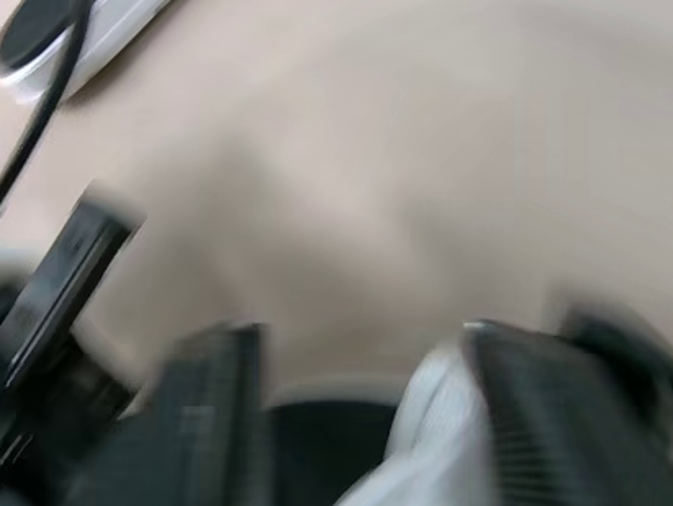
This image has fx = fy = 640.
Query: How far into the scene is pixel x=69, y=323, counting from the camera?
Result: Looks like 15.4 centimetres.
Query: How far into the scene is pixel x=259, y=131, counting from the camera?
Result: Looks like 22.6 centimetres.
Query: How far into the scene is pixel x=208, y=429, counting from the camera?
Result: Looks like 6.6 centimetres.
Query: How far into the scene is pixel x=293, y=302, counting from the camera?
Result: Looks like 18.4 centimetres.
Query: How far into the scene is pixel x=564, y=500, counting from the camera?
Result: Looks like 6.3 centimetres.
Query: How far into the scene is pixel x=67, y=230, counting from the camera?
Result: Looks like 15.0 centimetres.
